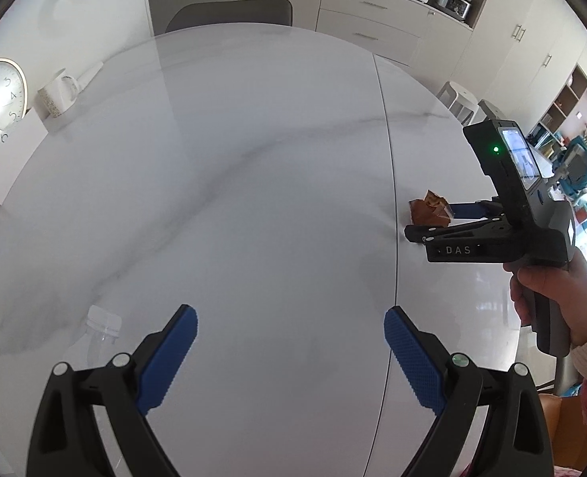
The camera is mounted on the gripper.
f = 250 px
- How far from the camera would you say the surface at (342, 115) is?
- 325 millimetres
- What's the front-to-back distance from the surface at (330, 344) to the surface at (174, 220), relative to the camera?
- 35 millimetres
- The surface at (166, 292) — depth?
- 194 millimetres
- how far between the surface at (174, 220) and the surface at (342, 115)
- 271 millimetres
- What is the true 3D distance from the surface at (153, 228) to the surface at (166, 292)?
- 69 millimetres
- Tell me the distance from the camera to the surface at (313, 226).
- 237 millimetres
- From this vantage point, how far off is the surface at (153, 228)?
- 219 millimetres
